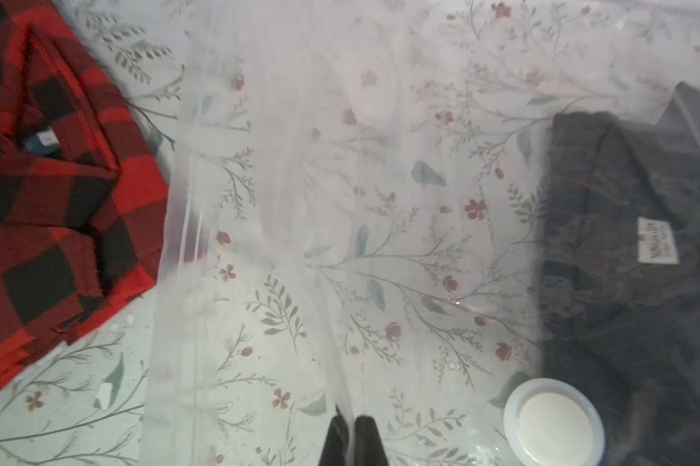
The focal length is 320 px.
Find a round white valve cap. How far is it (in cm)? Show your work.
Location: (553, 430)
Opposite edges: (521, 462), (586, 397)
Size in the image = √((586 - 521)² + (462 - 397)²) = 92 px
Actual size ≈ 6.0 cm
Depth = focal length × actual size / size in the image = 320 × 6.0 / 92 = 20.9 cm
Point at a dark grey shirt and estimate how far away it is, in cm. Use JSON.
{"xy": [664, 297], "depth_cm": 21.3}
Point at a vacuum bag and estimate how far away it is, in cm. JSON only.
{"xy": [393, 125], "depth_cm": 27.1}
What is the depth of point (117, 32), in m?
0.30
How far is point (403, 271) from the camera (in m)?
0.24
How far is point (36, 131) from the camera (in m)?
0.25
